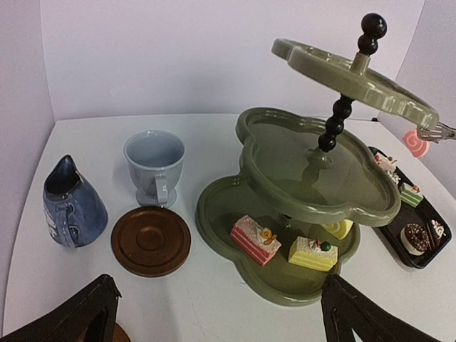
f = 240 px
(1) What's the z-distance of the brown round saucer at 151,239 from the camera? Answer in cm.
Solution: About 31.0 centimetres from the camera.
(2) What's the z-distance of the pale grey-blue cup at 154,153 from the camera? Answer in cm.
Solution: About 35.3 centimetres from the camera.
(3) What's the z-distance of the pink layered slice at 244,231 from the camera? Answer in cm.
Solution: About 31.3 centimetres from the camera.
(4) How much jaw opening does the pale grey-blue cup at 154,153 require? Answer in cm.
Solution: 7.1 centimetres, roughly.
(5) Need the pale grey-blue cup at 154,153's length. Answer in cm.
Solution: It's about 11.3 centimetres long.
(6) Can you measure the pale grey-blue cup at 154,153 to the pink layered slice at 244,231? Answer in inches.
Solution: 6.8 inches or so.
